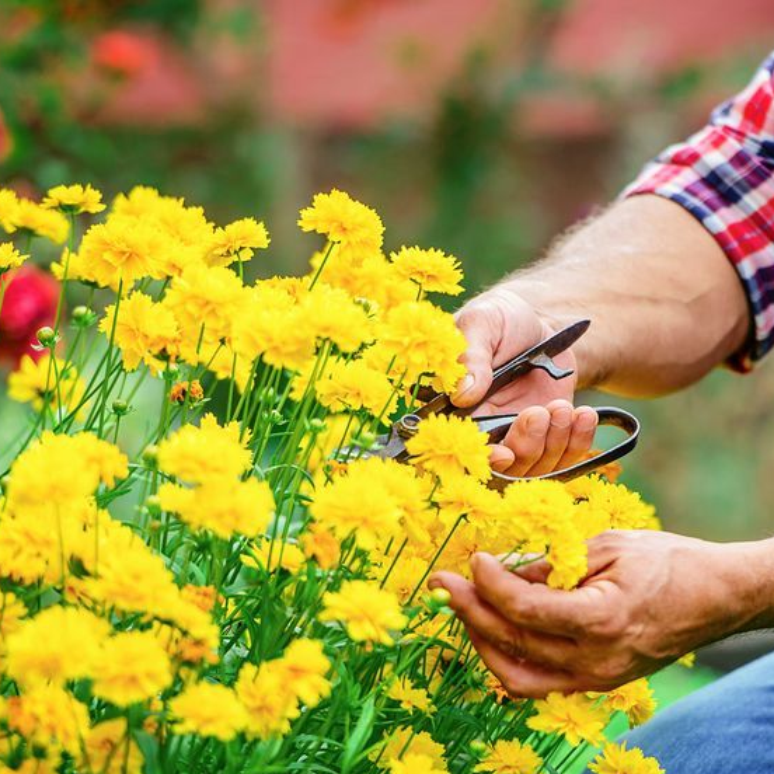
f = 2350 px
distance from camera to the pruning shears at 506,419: 1.338 m
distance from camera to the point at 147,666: 1.014 m
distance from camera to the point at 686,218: 1.621 m
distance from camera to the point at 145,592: 1.030 m
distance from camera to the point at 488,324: 1.394 m
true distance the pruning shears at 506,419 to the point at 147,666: 0.370 m
